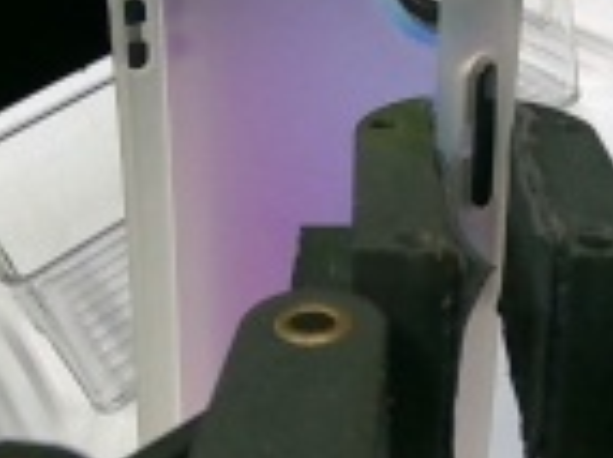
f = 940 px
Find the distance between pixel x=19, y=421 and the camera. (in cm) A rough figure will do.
Around 37 cm.
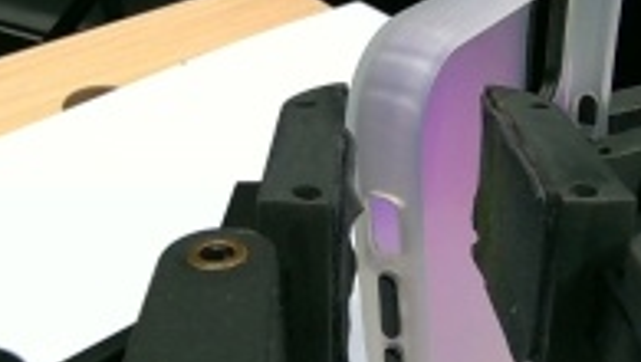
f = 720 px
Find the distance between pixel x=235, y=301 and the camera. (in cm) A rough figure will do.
Around 7 cm.
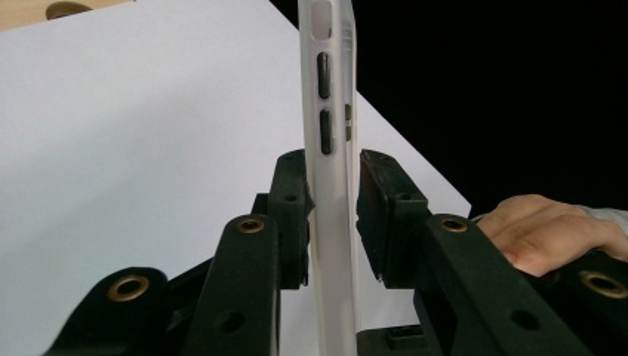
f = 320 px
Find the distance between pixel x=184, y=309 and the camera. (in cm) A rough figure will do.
Around 7 cm.
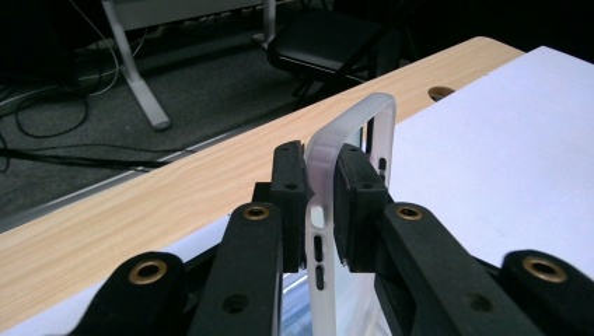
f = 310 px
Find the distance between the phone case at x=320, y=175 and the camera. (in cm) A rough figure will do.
Around 10 cm.
